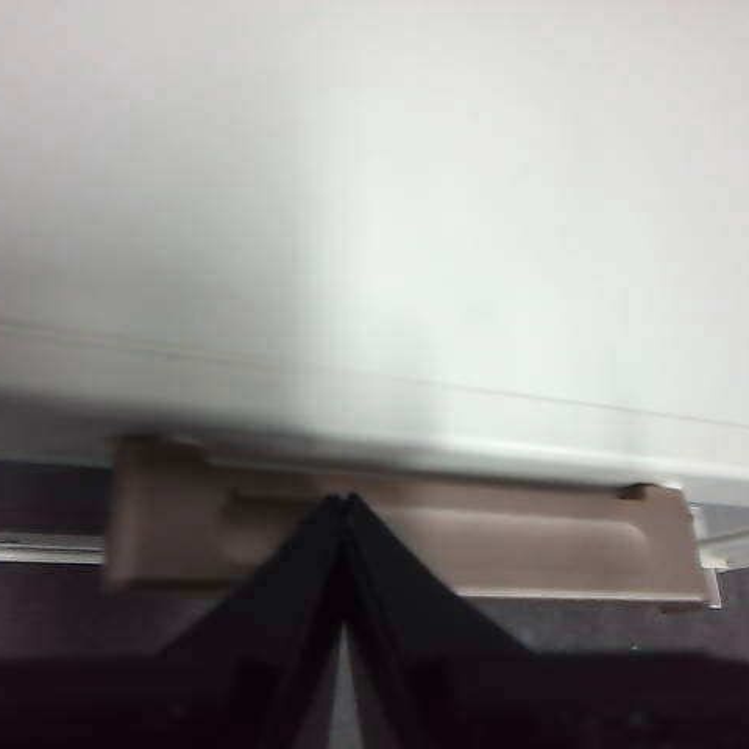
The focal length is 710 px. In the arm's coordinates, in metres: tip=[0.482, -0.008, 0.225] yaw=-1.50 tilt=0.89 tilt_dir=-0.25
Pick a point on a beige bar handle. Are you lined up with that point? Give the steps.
Beige bar handle: pixel (454, 539)
Spot straight below the gripper: (335, 552)
Error right in the image ~ 0.029 m
Error up in the image ~ 0.007 m
Image right, in the arm's axes = (cos(yaw), sin(yaw)) = (cos(-1.50), sin(-1.50)) = (0.071, -0.997)
Image up, in the arm's axes = (-sin(yaw), cos(yaw)) = (0.997, 0.071)
Move = error right * image right + error up * image up = 0.029 * (0.071, -0.997) + 0.007 * (0.997, 0.071) = (0.009, -0.028) m
Target = tip + move = (0.482, -0.008) + (0.009, -0.028) = (0.491, -0.036) m
Distance to move = sqrt(0.009**2 + (-0.028)**2) = 0.029 m
Lined up (within 0.02 m)? 0.029 >= 0.02, so no
